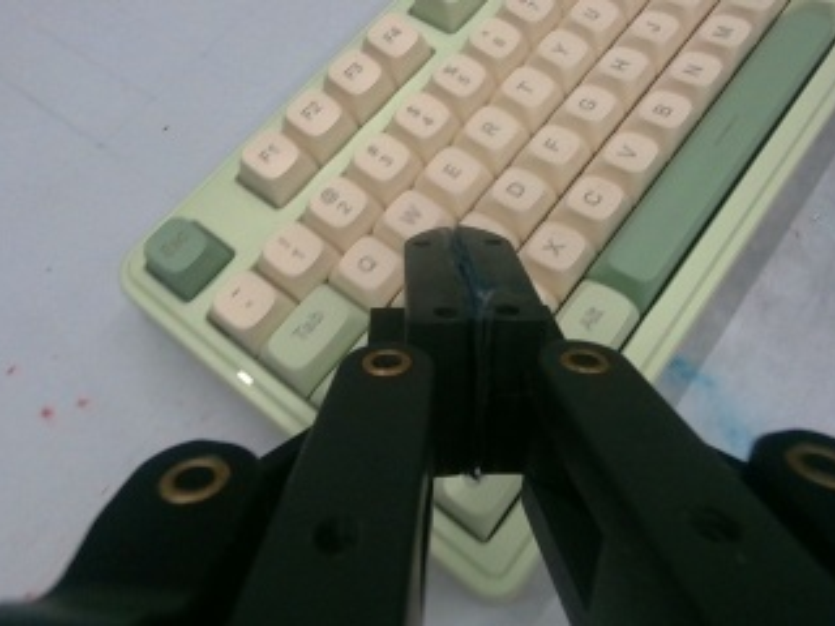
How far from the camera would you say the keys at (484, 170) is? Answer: 16 cm
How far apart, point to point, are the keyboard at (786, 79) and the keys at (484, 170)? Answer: 9 cm
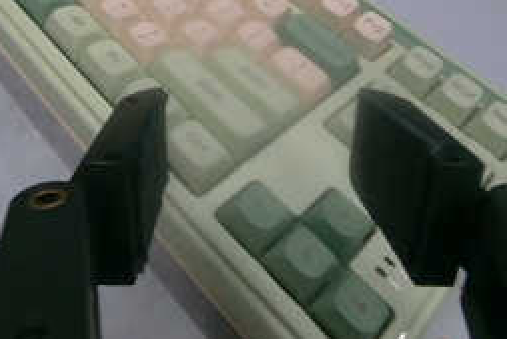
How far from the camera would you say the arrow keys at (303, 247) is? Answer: 13 cm
